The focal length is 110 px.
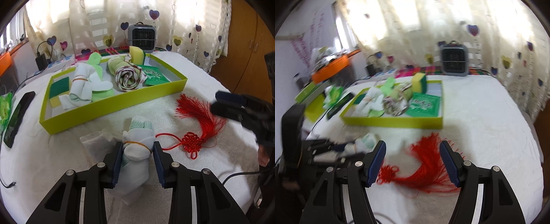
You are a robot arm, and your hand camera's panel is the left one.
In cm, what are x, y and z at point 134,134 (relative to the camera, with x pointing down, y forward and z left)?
(1.9, 11.3, 0.3)

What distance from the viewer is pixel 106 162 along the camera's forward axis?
80mm

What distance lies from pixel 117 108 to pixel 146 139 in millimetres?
75

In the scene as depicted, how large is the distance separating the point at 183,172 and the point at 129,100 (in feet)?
0.41

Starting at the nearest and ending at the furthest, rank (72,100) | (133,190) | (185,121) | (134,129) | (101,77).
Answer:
(133,190) → (134,129) → (72,100) → (185,121) → (101,77)

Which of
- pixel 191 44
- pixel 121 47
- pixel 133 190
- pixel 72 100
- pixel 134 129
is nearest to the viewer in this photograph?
pixel 133 190

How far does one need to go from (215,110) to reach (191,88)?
159 mm

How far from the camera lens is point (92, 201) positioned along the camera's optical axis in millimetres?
42

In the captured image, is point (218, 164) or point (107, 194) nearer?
point (107, 194)

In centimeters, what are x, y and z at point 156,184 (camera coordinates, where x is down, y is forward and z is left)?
(7.9, 10.5, -2.3)

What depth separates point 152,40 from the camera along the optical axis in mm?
346

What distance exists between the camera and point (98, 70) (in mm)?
212

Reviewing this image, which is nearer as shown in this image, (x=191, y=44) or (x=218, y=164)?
(x=218, y=164)

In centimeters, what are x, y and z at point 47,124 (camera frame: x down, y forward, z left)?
(1.1, 11.0, 12.8)

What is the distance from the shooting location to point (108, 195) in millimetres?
93

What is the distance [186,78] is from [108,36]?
431 millimetres

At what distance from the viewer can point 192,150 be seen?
0.13 meters

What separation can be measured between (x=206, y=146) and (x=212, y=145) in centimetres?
1.5

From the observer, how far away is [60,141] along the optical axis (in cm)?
12.8

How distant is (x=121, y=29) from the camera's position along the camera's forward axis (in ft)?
1.21

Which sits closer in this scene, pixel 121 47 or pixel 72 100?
pixel 72 100

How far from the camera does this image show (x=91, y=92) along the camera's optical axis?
159 millimetres
